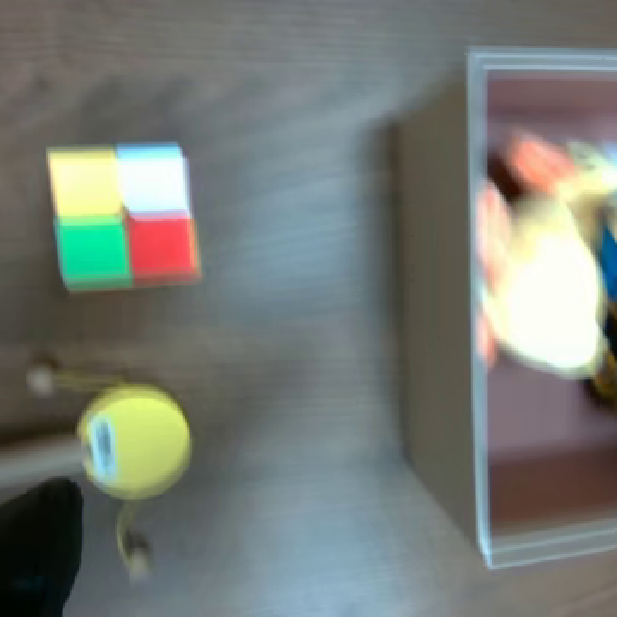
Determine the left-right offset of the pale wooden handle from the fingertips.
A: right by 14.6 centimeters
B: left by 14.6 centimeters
B
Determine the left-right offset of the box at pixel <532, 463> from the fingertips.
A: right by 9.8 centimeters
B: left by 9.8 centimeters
A
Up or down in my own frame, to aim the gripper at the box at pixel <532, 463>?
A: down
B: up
A
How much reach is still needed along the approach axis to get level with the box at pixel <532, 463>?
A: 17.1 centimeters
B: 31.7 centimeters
A
